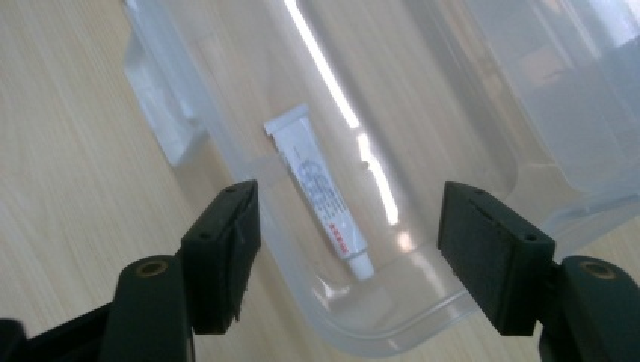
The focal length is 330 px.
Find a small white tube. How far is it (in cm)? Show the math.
Location: (290, 130)
Edges: (284, 113), (350, 267)
Size in the image = √((350 - 284)² + (267 - 113)²) = 168 px
Physical size ≈ 12.1 cm
Distance = focal length · physical size / size in the image = 330 · 12.1 / 168 = 23.8 cm
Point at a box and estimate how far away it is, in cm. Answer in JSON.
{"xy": [474, 92], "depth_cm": 25.4}
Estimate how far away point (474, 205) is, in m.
0.085
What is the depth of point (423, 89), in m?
0.251
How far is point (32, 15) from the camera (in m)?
0.238
